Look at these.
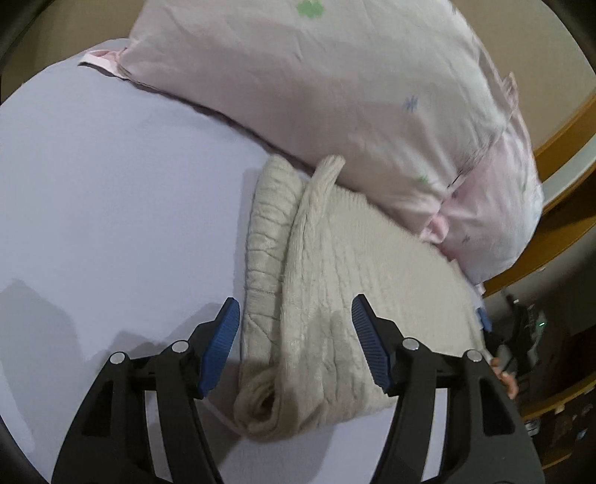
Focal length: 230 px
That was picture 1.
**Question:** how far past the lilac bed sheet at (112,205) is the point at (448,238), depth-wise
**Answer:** About 0.28 m

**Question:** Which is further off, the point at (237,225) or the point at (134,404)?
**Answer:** The point at (237,225)

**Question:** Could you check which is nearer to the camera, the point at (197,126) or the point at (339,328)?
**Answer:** The point at (339,328)

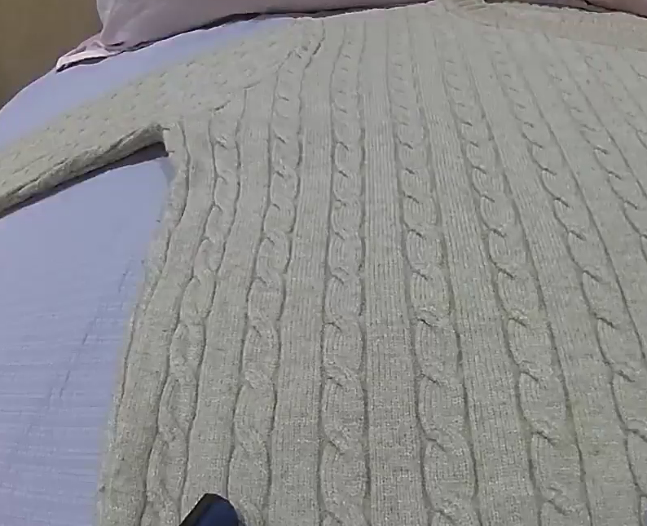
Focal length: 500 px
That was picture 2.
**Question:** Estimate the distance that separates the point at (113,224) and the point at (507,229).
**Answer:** About 0.17 m

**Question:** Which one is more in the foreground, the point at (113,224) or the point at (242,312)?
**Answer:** The point at (242,312)

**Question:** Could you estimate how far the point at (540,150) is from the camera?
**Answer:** About 0.18 m

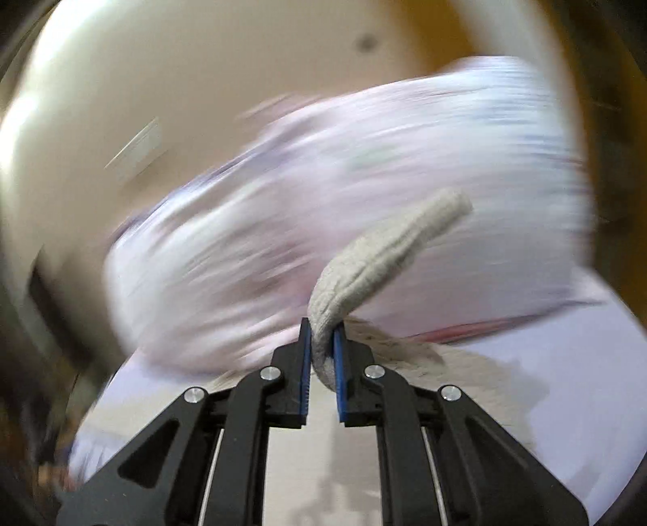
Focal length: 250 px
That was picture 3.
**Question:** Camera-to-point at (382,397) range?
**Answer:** About 0.07 m

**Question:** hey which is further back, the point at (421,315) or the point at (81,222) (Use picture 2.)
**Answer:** The point at (81,222)

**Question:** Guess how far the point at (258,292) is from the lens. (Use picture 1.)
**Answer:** About 0.14 m

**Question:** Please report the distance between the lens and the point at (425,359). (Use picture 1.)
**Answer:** About 0.06 m

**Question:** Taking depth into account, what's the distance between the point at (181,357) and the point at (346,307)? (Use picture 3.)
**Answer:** About 0.43 m

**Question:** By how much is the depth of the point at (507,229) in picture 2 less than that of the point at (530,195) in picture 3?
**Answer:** 0.04 m

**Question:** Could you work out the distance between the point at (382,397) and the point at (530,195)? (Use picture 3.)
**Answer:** About 0.26 m

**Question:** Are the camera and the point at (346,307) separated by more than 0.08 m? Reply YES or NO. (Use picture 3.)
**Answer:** YES

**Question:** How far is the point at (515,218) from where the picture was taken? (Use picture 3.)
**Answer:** About 0.21 m

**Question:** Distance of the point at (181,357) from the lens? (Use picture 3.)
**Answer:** About 0.39 m

